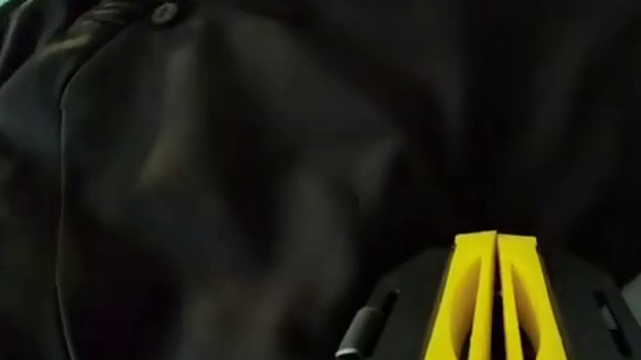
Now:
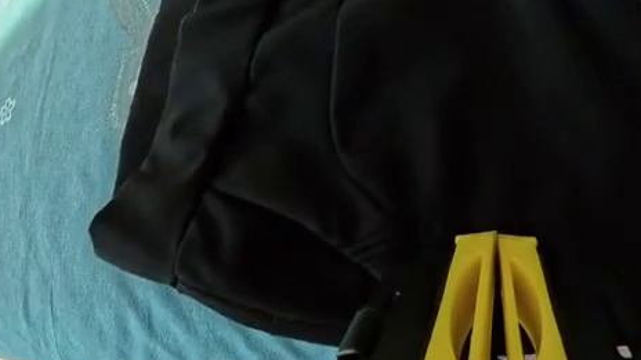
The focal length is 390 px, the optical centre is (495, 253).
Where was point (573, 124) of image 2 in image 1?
out of view
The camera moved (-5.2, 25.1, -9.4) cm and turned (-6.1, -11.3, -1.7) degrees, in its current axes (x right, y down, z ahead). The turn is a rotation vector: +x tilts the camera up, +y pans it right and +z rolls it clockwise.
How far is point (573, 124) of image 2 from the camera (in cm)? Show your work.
Same point in image 1: out of view, so can't triangulate
Depth by eye ≈ 27.6 cm
